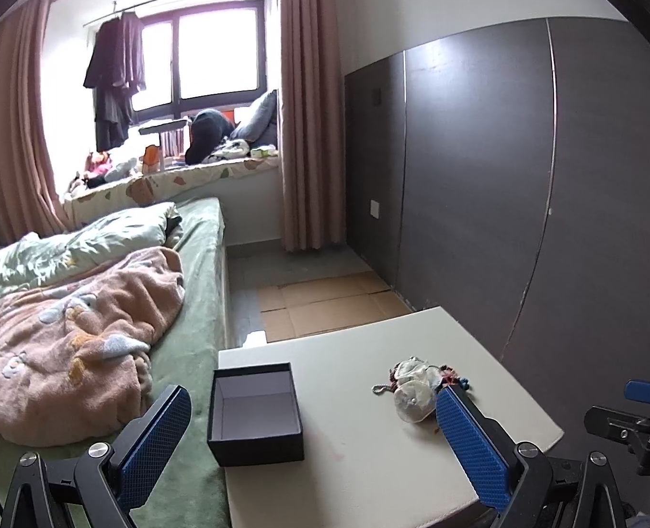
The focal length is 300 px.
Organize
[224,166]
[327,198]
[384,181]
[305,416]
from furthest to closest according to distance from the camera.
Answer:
[327,198]
[224,166]
[384,181]
[305,416]

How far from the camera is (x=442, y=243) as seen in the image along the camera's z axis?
1.068 m

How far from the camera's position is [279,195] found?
5.970ft

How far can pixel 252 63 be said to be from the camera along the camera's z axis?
2.221m

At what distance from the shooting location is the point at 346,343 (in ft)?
1.587

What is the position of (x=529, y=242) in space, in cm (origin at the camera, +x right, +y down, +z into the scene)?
(56.1, -7.7, 66.9)

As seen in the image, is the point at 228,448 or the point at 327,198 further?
the point at 327,198

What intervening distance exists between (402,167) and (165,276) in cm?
107.2

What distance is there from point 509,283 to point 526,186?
11.45 inches

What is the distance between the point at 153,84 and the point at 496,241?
2.872 meters

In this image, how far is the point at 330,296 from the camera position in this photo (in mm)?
1473

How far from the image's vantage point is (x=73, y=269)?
680mm

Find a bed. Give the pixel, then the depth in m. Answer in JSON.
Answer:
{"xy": [70, 332], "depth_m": 0.347}

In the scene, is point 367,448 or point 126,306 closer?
point 367,448

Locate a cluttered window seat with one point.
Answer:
[174, 174]

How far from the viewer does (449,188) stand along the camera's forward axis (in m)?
0.977

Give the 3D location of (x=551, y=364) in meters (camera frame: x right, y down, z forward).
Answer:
(0.624, 0.247, 0.593)

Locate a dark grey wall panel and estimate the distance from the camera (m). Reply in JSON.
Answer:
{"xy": [525, 184], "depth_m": 0.652}

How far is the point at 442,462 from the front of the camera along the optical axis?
270 mm

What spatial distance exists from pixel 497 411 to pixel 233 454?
353mm
